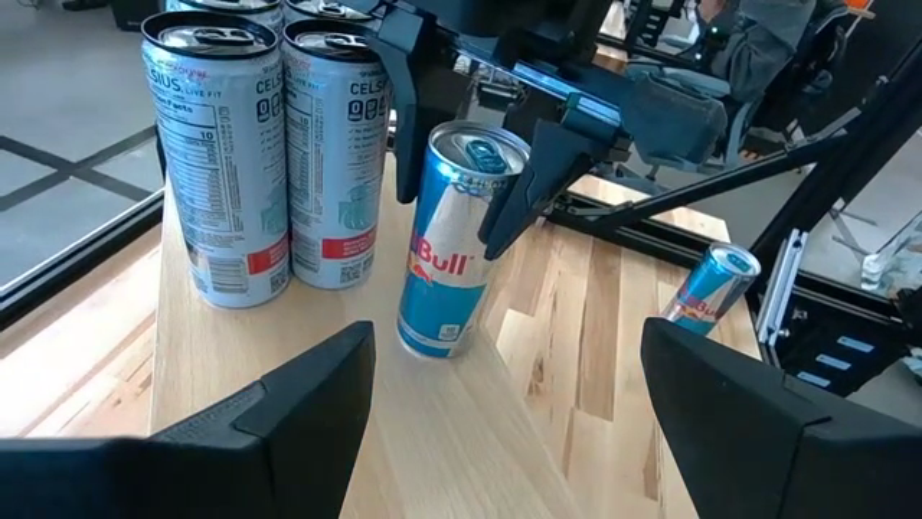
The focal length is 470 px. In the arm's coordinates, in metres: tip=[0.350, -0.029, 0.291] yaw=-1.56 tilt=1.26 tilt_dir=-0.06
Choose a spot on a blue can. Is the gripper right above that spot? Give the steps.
Blue can: at (450, 237)
Going straight down, the gripper lands: below the picture
Error right in the picture ≈ -0.006 m
Error up in the picture ≈ 0.115 m
Picture right, in the arm's axes = (cos(yaw), sin(yaw)) = (cos(-1.56), sin(-1.56)) = (0.011, -1.000)
Picture up, in the arm's axes = (-sin(yaw), cos(yaw)) = (1.000, 0.011)
Move = error right × picture right + error up × picture up = -0.006 × (0.011, -1.000) + 0.115 × (1.000, 0.011) = (0.115, 0.007) m
New position = tip + move = (0.350, -0.029) + (0.115, 0.007) = (0.465, -0.022) m
Length of the move = √(0.115² + 0.007²) = 0.115 m
Lined up (within 0.02 m)? 0.115 ≥ 0.02, so no
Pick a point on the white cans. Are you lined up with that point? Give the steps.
White cans: at (274, 152)
Going straight down, the gripper lands: below the picture
Error right in the picture ≈ -0.097 m
Error up in the picture ≈ 0.137 m
Picture right, in the arm's axes = (cos(yaw), sin(yaw)) = (cos(-1.56), sin(-1.56)) = (0.011, -1.000)
Picture up, in the arm's axes = (-sin(yaw), cos(yaw)) = (1.000, 0.011)
Move = error right × picture right + error up × picture up = -0.097 × (0.011, -1.000) + 0.137 × (1.000, 0.011) = (0.136, 0.099) m
New position = tip + move = (0.350, -0.029) + (0.136, 0.099) = (0.486, 0.070) m
Length of the move = √(0.136² + 0.099²) = 0.168 m
Lined up (within 0.02 m)? 0.168 ≥ 0.02, so no
